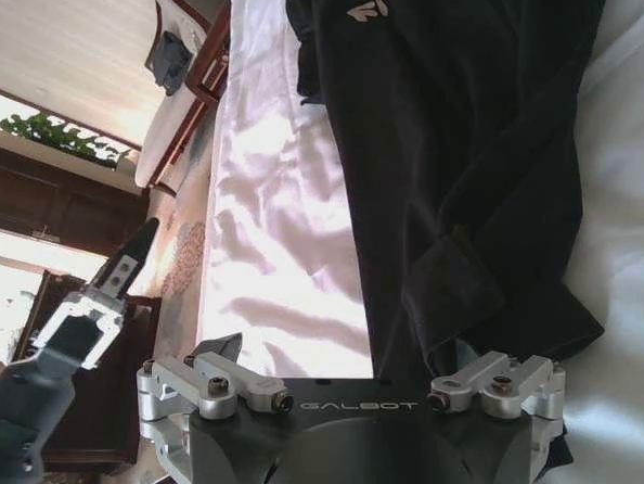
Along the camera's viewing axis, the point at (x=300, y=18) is 22.4 inches out.
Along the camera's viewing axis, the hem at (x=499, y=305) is 8.4 inches out.
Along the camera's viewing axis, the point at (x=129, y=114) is 163.5 inches out.
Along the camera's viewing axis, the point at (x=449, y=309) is 8.9 inches out.
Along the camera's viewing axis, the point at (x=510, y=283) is 9.1 inches out.
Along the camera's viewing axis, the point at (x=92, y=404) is 112.3 inches out.
